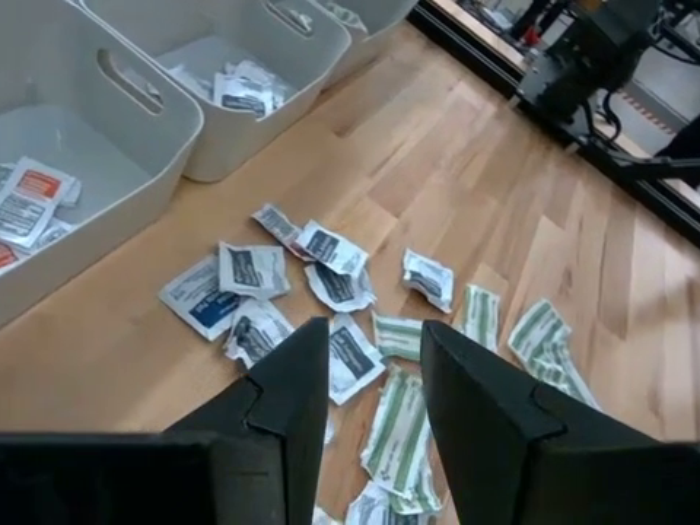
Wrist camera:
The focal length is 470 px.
So how far away from us is the surface at (153, 152) in this picture?
12.8 in
Would you say the surface at (646, 210) lies more than 12 in from where the camera is?
yes
What is the true 3D distance from the surface at (183, 234) to the surface at (578, 468)?
12.4 in
Estimate depth: the surface at (578, 468).
2.0 in
Depth of the surface at (183, 234) from the viewer?
12.9 in
Does the surface at (506, 121) sit beyond the 53 in mark from the camera?
no
